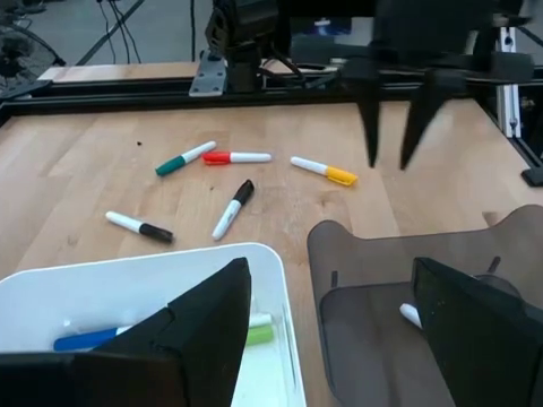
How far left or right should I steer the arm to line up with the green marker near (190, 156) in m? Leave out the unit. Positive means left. +0.143
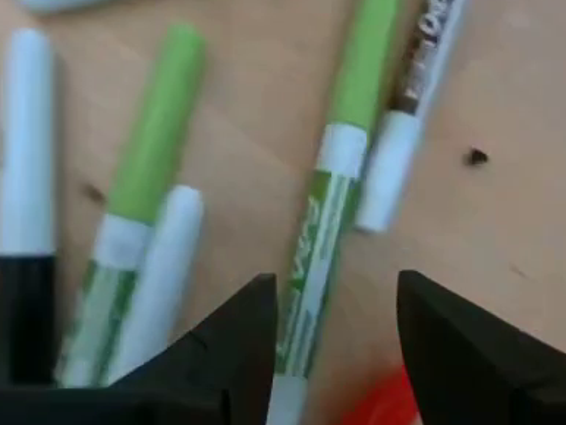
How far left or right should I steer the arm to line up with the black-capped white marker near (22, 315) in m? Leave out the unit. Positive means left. +0.071
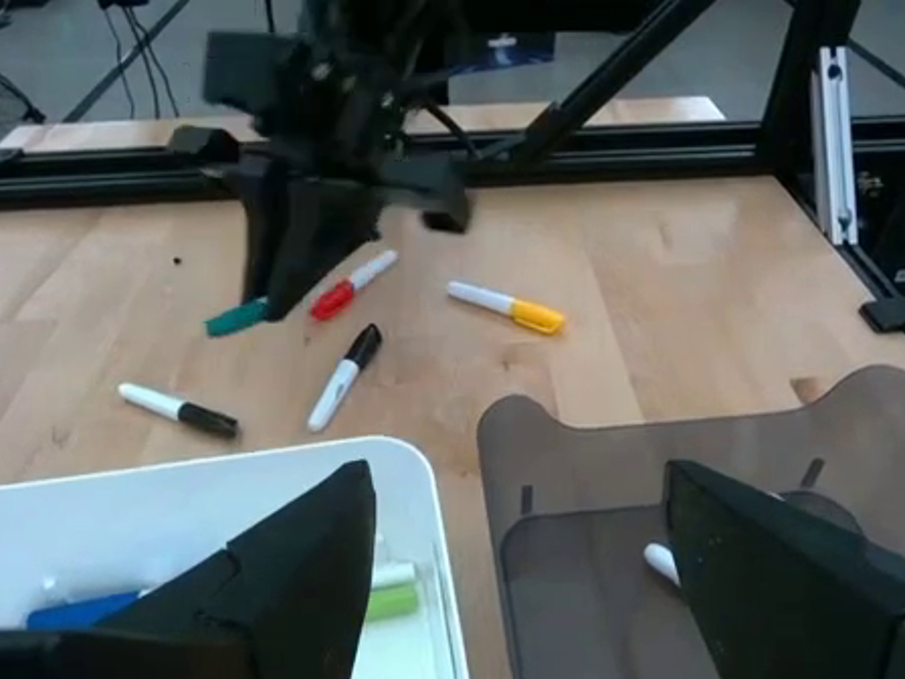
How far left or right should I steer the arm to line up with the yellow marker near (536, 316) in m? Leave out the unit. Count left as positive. -0.042
